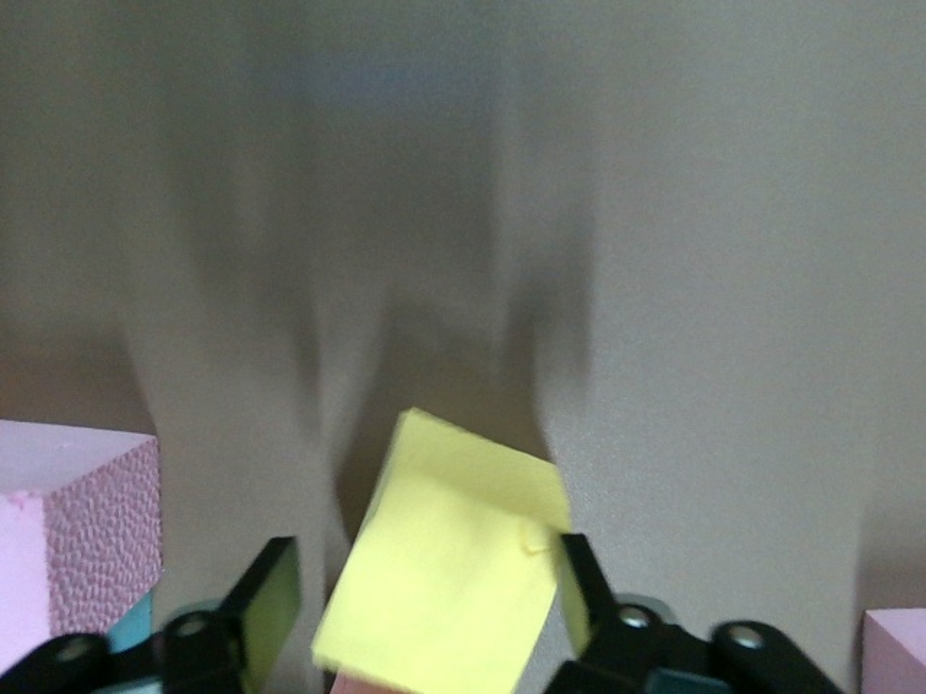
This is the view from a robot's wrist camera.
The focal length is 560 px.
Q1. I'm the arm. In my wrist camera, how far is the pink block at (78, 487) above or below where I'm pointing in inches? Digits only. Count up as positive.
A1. 0.6

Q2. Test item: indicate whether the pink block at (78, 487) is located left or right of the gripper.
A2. left

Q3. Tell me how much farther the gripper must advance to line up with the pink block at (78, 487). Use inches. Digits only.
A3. 0.5

